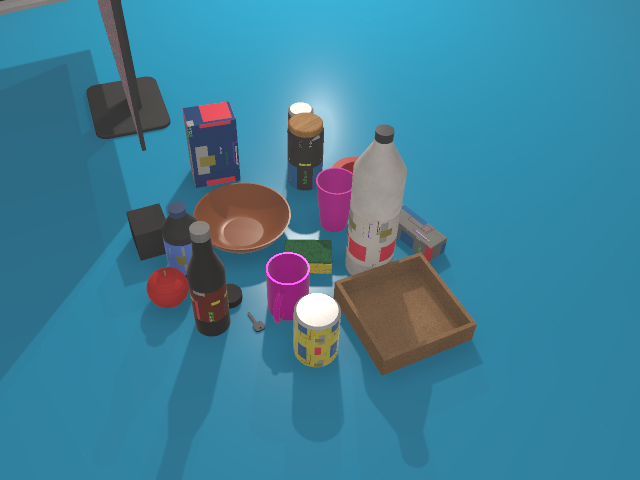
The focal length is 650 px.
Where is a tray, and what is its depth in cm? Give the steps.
Location: (403, 312)
Edge pixels: (354, 330), (451, 291)
Size in the image = √((451 - 354)² + (330 - 291)²) = 105 px
Physical size ≈ 18.5 cm
Distance = focal length × physical size / size in the image = 650 × 18.5 / 105 = 114.5 cm
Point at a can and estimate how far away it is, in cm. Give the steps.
Location: (316, 329)
Edge pixels: (317, 293), (317, 366)
Size in the image = 366 - 293 = 73 px
Physical size ≈ 12.3 cm
Distance = focal length × physical size / size in the image = 650 × 12.3 / 73 = 109.5 cm
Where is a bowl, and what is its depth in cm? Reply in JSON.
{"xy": [243, 216], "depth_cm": 131.2}
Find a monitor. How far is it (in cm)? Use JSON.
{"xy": [112, 95], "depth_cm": 158.3}
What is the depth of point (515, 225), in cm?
132.4
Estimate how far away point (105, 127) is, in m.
1.493
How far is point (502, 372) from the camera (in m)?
1.080
